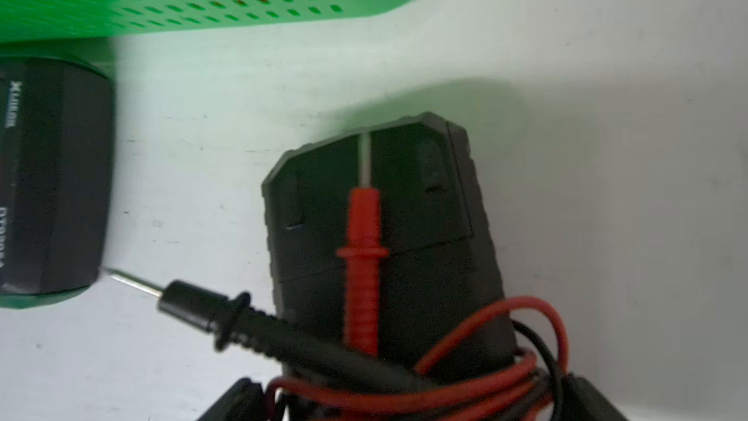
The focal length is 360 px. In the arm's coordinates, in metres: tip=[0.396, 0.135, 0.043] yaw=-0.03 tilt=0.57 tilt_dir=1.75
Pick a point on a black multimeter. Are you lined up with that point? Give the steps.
Black multimeter: at (426, 218)
Where the gripper would land: (411, 396)
Gap right in the image ≈ 0.005 m
Gap up in the image ≈ 0.043 m
Image right, in the arm's axes = (cos(yaw), sin(yaw)) = (cos(-0.03), sin(-0.03)) = (1.000, -0.030)
Image up, in the arm's axes = (-sin(yaw), cos(yaw)) = (0.030, 1.000)
Move = gap right · image right + gap up · image up = 0.005 · (1.000, -0.030) + 0.043 · (0.030, 1.000) = (0.006, 0.043) m
New position = tip + move = (0.396, 0.135) + (0.006, 0.043) = (0.402, 0.178) m
Length of the move = √(0.006² + 0.043²) = 0.043 m
Lined up (within 0.02 m)? 0.043 ≥ 0.02, so no
